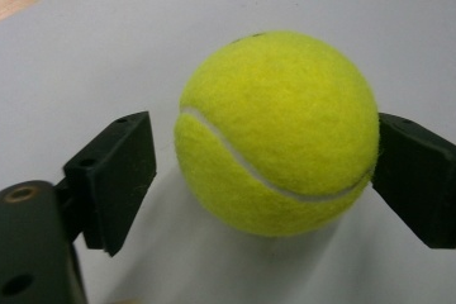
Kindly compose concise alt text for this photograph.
A tennis ball positioned between the black jaws of a gripper above a pale grey surface.
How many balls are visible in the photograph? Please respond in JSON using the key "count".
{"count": 1}
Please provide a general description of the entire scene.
A bright yellow-green tennis ball with a curved white seam sits between two black gripper fingers. The background is a plain, pale grey surface with soft shadows, and a small patch of brown is visible at the upper left corner.
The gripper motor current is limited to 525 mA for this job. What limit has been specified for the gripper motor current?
525 mA
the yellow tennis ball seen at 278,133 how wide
Probably around 5.5cm.
